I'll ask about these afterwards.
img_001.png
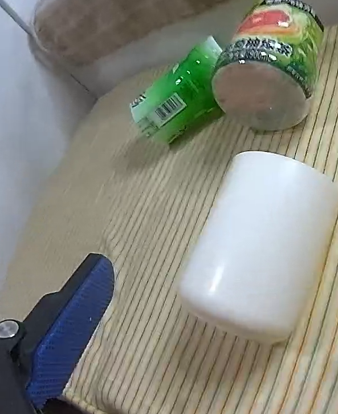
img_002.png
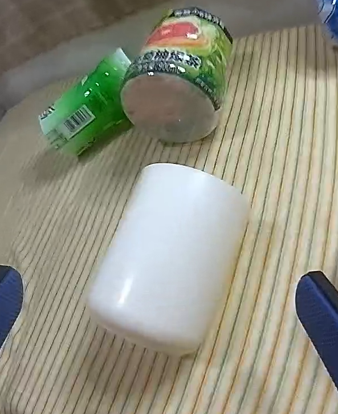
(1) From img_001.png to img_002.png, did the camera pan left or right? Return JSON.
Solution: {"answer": "right"}
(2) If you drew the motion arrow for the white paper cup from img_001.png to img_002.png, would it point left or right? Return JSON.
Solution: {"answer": "left"}
